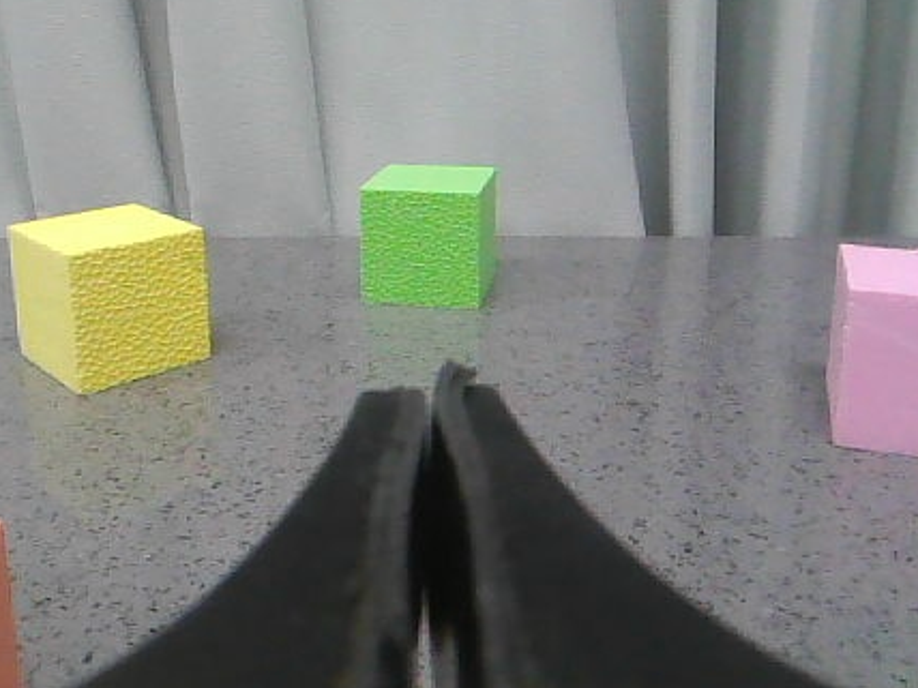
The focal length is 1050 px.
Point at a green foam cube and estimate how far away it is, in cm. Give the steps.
Location: (427, 215)
Endpoints: (427, 166), (427, 305)
Size in the image = 305 - 166 = 139 px
Physical size ≈ 7.4 cm
Distance = focal length · physical size / size in the image = 1050 · 7.4 / 139 = 55.9 cm
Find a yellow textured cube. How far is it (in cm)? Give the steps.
Location: (112, 286)
Endpoints: (17, 314), (206, 282)
Size in the image = √((206 - 17)² + (314 - 282)²) = 192 px
Physical size ≈ 8.4 cm
Distance = focal length · physical size / size in the image = 1050 · 8.4 / 192 = 45.9 cm
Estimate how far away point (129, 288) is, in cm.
43.1
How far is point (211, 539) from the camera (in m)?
0.32
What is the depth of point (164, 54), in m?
0.64
